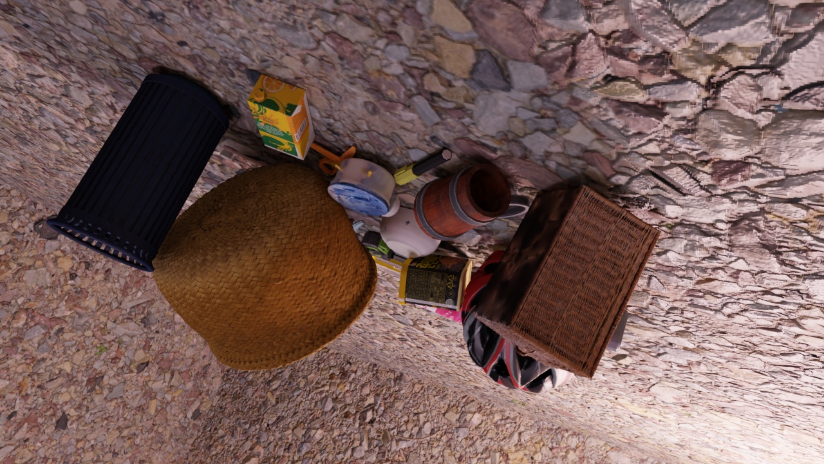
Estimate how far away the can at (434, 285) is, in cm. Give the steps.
Edge pixels: (400, 271), (468, 282)
True size: about 11.7 cm
Size in the image = sqrt((468 - 400)^2 + (282 - 271)^2) = 69 px
Focal length: about 590 px
Depth = focal length * true size / size in the image = 590 * 11.7 / 69 = 100.0 cm
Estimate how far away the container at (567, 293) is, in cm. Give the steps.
Edge pixels: (604, 196), (525, 354)
True size: about 20.1 cm
Size in the image = sqrt((604 - 525)^2 + (354 - 196)^2) = 177 px
Depth = focal length * true size / size in the image = 590 * 20.1 / 177 = 67.0 cm
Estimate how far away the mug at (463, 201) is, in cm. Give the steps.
Edge pixels: (415, 220), (509, 183)
True size: about 12.8 cm
Size in the image = sqrt((509 - 415)^2 + (220 - 183)^2) = 101 px
Depth = focal length * true size / size in the image = 590 * 12.8 / 101 = 74.8 cm
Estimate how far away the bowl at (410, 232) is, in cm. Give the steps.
Edge pixels: (390, 216), (425, 256)
True size: about 8.6 cm
Size in the image = sqrt((425 - 390)^2 + (256 - 216)^2) = 53 px
Depth = focal length * true size / size in the image = 590 * 8.6 / 53 = 95.7 cm
